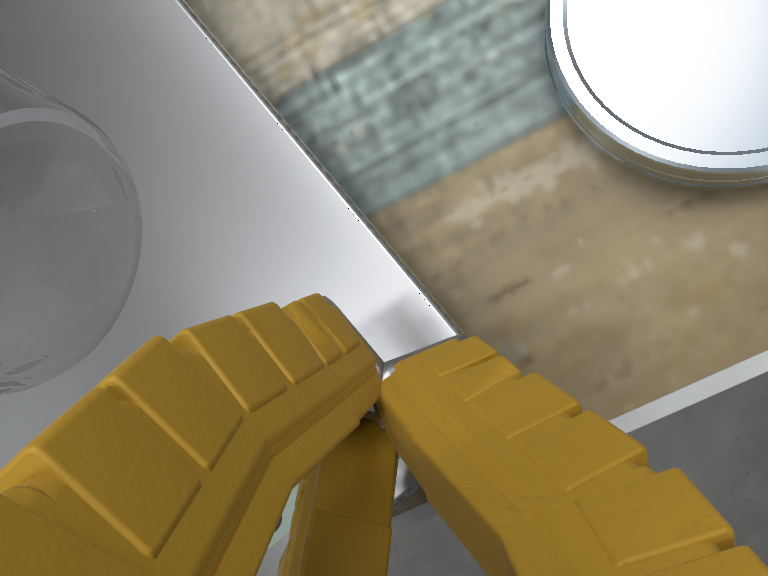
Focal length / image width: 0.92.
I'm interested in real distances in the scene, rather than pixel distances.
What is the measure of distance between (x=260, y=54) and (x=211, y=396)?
0.167 meters

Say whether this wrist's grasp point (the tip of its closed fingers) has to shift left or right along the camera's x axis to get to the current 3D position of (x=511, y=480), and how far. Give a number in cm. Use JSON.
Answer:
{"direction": "right", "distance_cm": 1.9}

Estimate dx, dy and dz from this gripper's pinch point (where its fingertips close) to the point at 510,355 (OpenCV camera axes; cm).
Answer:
(3.7, -0.2, 5.7)

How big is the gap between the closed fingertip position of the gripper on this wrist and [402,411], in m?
0.019

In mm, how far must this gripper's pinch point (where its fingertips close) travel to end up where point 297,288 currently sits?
62

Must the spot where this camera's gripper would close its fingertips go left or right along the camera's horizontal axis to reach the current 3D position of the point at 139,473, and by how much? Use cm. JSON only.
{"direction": "left", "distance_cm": 1.9}

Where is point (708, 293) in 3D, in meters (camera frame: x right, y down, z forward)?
(0.083, 0.001, 0.181)

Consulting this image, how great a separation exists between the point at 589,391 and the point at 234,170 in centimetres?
11.3

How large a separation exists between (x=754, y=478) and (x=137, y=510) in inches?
36.98

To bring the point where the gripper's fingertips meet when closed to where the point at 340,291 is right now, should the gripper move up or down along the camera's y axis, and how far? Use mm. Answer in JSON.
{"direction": "up", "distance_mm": 20}

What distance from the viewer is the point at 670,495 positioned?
3.30 inches

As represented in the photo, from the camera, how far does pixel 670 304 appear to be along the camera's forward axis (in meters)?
0.183

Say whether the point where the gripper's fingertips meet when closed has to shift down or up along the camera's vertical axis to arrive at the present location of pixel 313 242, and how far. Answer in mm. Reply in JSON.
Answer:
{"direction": "up", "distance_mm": 33}

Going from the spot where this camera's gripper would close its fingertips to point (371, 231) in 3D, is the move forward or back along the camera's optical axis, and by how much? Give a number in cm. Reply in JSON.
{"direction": "forward", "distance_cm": 5.3}

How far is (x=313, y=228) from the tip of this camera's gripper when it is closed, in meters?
0.069

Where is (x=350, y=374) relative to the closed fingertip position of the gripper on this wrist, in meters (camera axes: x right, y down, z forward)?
(-0.003, -0.007, -0.021)

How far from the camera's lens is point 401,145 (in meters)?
0.207

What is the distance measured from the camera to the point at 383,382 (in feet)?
0.410

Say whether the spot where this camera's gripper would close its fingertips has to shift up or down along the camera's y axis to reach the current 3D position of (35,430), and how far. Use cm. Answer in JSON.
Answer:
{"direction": "down", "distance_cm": 2.0}

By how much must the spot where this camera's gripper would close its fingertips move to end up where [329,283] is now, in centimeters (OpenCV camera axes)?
(-1.2, -2.2, 5.3)
